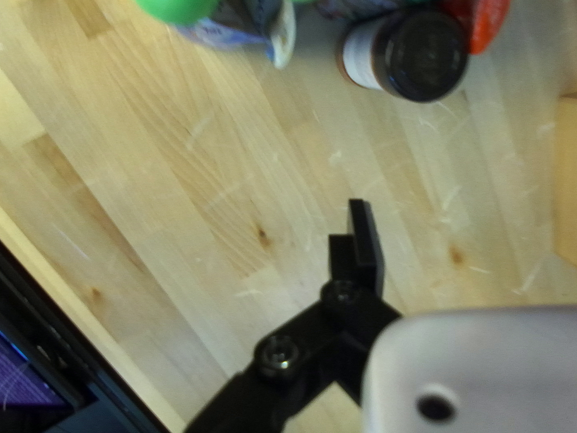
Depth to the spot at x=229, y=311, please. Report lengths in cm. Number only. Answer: 35.8
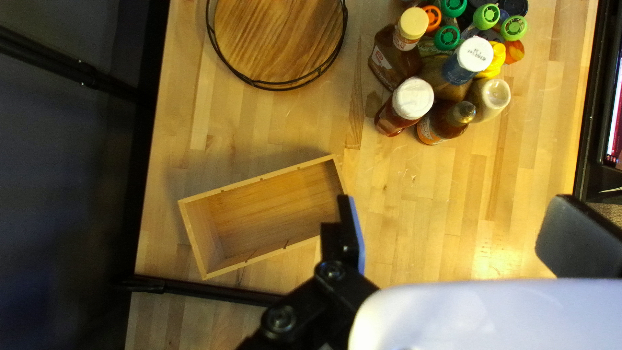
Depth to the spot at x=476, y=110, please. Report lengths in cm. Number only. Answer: 50.1
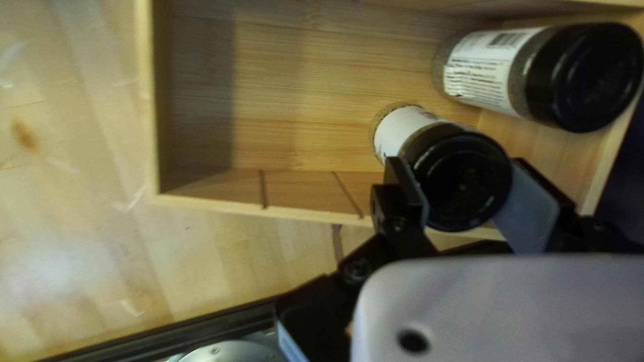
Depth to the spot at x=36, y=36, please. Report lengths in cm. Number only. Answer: 23.8
